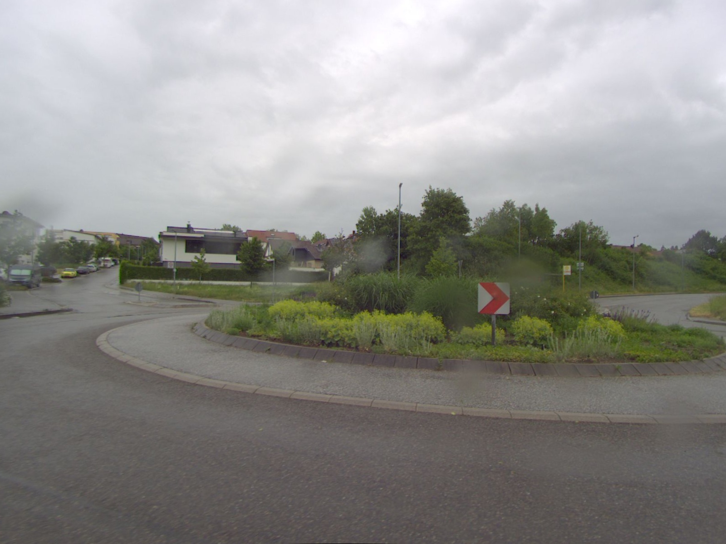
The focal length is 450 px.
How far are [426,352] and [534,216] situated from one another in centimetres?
5481

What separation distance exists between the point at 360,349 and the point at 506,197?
52.0m

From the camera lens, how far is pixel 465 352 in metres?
7.01

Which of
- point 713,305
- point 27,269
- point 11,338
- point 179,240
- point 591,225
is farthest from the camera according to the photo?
point 591,225

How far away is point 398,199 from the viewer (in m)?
59.3

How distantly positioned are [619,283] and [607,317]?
2640 inches

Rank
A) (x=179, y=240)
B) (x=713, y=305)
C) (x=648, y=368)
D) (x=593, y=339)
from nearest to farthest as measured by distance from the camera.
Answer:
(x=648, y=368), (x=593, y=339), (x=713, y=305), (x=179, y=240)

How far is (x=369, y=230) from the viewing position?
57.6 metres

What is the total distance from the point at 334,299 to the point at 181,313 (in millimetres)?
5298

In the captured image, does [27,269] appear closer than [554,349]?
No

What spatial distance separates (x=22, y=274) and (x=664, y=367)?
5528cm

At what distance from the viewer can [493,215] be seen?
56.2m

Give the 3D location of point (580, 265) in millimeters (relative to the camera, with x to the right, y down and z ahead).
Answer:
(31914, -866, 66969)

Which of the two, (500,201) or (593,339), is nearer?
(593,339)

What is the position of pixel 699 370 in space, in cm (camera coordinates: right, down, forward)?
(511, 144, 698)

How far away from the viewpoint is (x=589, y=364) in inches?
272

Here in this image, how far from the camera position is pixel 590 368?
676 cm

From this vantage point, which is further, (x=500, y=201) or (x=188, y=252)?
(x=188, y=252)

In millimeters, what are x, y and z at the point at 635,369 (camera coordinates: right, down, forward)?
(4011, 1384, 6737)

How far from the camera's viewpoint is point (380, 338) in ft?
24.5

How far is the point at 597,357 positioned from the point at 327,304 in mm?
5972

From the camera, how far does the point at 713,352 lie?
8.21 m

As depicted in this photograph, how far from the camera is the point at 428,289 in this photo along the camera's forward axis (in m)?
10.1
